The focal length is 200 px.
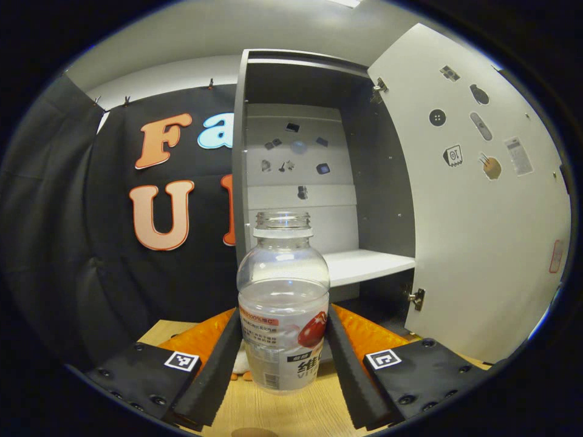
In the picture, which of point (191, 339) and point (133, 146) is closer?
point (191, 339)

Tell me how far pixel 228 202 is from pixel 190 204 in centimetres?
15.3

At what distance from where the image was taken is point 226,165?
2.379ft

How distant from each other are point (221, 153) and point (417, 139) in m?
0.707

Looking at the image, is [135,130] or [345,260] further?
[135,130]

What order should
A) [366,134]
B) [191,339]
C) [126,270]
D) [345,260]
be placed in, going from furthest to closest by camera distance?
[126,270] → [366,134] → [345,260] → [191,339]

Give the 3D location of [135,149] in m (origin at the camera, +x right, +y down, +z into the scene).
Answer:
(-0.740, -0.383, 0.651)

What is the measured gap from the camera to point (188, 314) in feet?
2.128

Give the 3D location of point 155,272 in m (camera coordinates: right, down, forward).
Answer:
(-0.560, 0.256, 0.633)

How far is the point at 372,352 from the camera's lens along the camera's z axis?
69 millimetres

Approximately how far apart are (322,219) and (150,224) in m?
0.670

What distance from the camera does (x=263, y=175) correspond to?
595 millimetres

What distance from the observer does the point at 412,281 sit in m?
0.352

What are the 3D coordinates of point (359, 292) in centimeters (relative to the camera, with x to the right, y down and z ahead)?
(22.7, 27.3, 56.8)

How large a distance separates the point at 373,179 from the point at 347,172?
143 millimetres

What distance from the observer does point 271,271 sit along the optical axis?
0.112m

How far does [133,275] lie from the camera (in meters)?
0.613

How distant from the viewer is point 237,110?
0.275m

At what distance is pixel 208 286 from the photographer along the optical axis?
66.9 centimetres

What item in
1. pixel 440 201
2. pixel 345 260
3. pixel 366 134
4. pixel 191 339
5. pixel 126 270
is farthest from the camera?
pixel 126 270

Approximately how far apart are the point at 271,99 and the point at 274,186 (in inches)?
15.01

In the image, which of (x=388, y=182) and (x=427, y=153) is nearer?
(x=427, y=153)

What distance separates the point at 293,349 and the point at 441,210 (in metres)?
0.357
